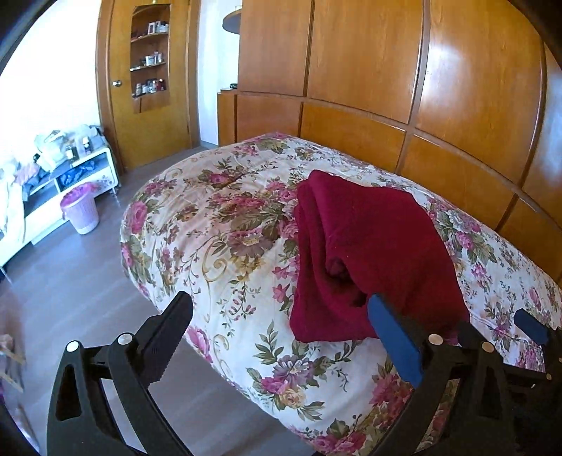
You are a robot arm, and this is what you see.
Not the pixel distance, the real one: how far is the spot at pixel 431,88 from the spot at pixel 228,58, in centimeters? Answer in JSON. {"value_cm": 168.9}
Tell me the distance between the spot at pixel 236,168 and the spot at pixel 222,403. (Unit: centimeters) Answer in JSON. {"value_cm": 71.6}
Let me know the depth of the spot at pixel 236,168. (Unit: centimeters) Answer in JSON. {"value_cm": 45.2}
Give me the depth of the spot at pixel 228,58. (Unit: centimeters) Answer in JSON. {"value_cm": 134.2}
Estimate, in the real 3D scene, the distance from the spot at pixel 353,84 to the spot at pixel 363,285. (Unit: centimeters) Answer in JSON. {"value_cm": 64.9}
